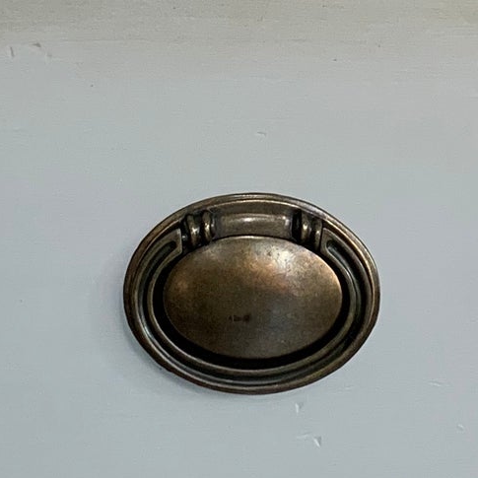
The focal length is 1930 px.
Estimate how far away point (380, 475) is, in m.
0.593
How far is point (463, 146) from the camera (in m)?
0.588
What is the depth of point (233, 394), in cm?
59.2
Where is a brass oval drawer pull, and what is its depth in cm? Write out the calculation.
Location: (251, 294)
Edge pixels: (123, 292), (378, 294)
Size in pixels = √((378 - 123)² + (294 - 292)²) = 255 px
Actual size ≈ 7.7 cm
Depth = focal length · actual size / size in pixels = 1930 · 7.7 / 255 = 58.3 cm
